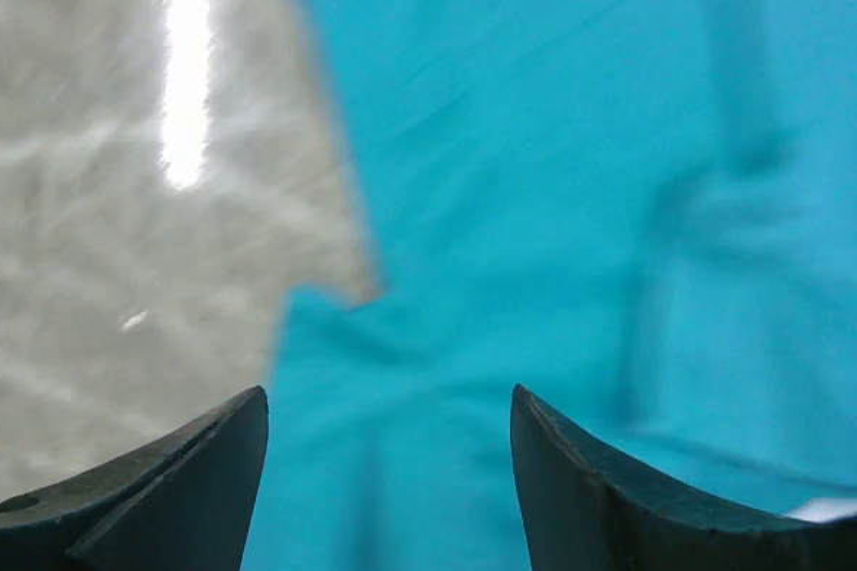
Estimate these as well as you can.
In this image, how far are the gripper's fingertips from the teal cloth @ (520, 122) in cm?
20
